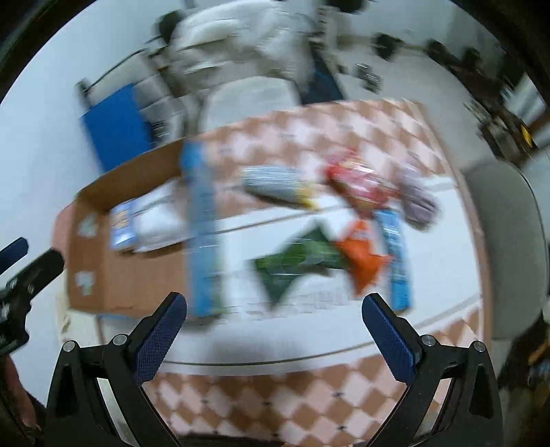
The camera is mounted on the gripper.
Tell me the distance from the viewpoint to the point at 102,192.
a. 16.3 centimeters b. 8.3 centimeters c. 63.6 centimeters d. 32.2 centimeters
d. 32.2 centimeters
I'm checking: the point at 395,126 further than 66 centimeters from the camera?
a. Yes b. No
b. No
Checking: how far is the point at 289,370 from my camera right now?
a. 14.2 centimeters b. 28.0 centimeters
b. 28.0 centimeters
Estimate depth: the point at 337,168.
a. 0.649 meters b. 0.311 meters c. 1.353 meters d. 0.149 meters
b. 0.311 meters
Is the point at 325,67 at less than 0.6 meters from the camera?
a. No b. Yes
a. No
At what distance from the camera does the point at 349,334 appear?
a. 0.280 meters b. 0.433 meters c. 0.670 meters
a. 0.280 meters
